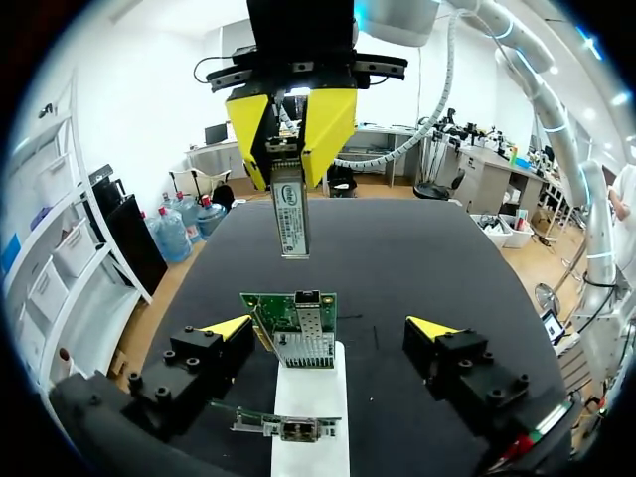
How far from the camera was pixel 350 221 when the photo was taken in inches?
19.00

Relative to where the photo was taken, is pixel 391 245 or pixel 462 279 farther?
pixel 391 245

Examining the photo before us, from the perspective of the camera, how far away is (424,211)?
20.44 inches

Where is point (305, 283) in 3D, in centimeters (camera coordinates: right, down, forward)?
(-3.7, 6.6, 33.6)

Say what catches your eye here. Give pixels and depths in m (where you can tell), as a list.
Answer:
- optical module [290, 211]
- metal network port [309, 316]: 0.135 m

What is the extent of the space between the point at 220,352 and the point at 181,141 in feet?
9.22

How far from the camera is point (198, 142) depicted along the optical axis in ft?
7.22

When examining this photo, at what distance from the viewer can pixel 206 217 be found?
1339 millimetres

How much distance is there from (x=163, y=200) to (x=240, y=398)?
7.725 feet

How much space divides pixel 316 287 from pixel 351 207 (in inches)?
10.81

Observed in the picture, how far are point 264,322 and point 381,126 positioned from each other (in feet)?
8.49

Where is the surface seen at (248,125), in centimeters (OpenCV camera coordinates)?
(-4.2, -6.3, 9.4)

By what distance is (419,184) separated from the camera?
158.9cm

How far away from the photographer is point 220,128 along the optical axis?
2.03 m

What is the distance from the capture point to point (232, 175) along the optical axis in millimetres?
2868

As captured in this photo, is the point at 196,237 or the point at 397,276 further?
the point at 196,237

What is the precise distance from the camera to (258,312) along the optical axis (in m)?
0.14

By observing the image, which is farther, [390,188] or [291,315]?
[390,188]
